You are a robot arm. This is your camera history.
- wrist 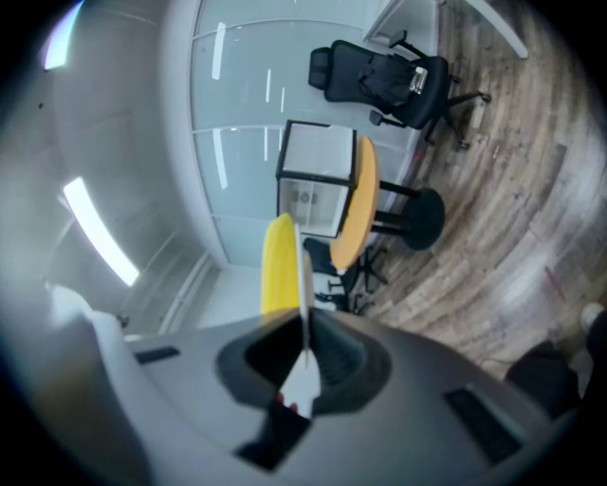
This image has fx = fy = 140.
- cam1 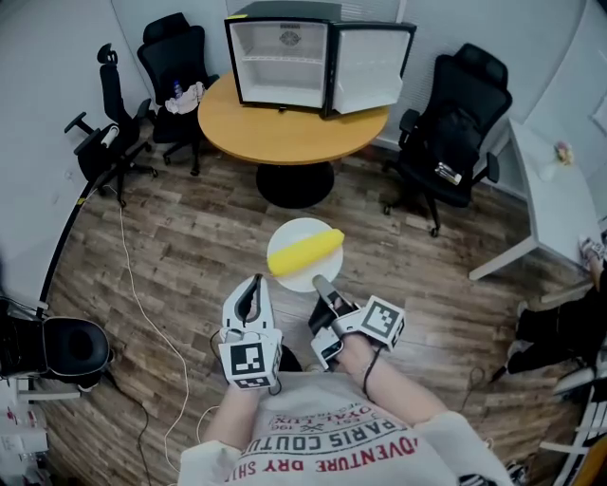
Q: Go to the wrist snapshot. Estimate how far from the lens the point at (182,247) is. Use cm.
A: Approx. 235 centimetres
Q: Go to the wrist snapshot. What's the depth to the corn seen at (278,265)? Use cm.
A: Approx. 13 centimetres
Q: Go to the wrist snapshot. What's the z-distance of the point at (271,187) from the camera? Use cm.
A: Approx. 150 centimetres
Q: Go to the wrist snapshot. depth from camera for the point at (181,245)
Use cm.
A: Approx. 232 centimetres
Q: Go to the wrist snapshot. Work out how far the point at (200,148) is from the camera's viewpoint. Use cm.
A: Approx. 123 centimetres
